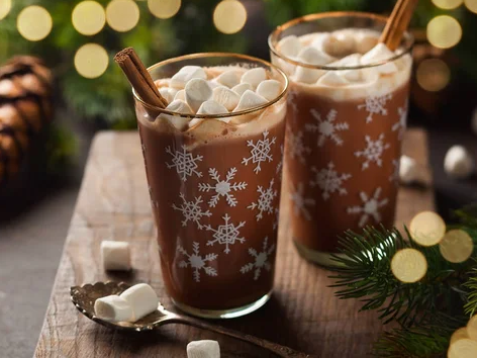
Input: Looking at this photo, what's the depth of the glass mug of hot chocolate at pixel column 216, row 179?
Output: 62.8 cm from the camera.
Input: Quick one: depth of the foam on hot chocolate at pixel column 344, row 57?
Output: Maybe 70.3 cm.
Input: Which sits closer to the camera, the marshmallow pile at pixel column 216, row 92 or the surface at column 465, row 39, in this frame?
Output: The marshmallow pile at pixel column 216, row 92 is closer.
Input: How far away from the viewer does the surface at column 304, row 291 sit?
Output: That's 70.2 cm.
Input: the depth at the cinnamon stick at pixel column 403, row 11?
Output: I'd estimate 69.8 cm.
Input: Need depth of the surface at column 380, row 259 from the camera.
Output: It's 62.8 cm away.
Input: What's the depth of the surface at column 258, row 206 in this frame?
Output: Around 64.8 cm.
